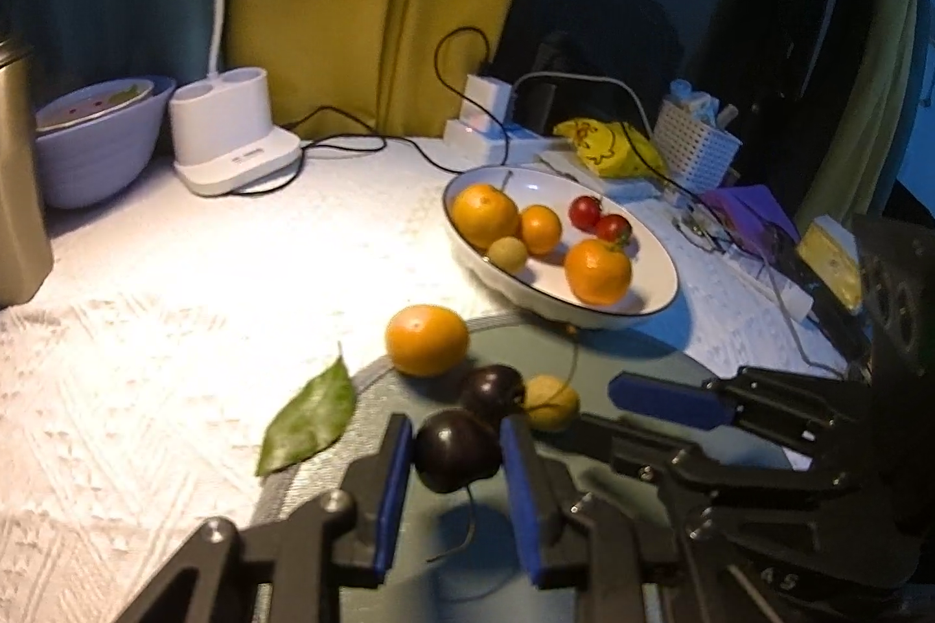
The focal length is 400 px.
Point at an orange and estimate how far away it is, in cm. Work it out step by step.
Position in the image: (426, 340)
Opposite edges: (385, 340), (469, 340)
Size in pixels = 469 − 385 = 84 px
Real size ≈ 3.7 cm
Depth = focal length × real size / size in pixels = 400 × 3.7 / 84 = 17.6 cm
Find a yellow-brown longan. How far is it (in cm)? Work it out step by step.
Position in the image: (551, 401)
Opposite edges: (546, 431), (556, 376)
Size in pixels = √((556 − 546)² + (431 − 376)²) = 56 px
Real size ≈ 2.4 cm
Depth = focal length × real size / size in pixels = 400 × 2.4 / 56 = 17.1 cm
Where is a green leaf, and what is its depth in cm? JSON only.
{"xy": [310, 421], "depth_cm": 15.3}
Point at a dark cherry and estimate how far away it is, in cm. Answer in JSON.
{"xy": [457, 452], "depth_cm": 11.2}
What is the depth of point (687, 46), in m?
0.53
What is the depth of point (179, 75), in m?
0.23
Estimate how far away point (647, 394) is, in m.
0.16
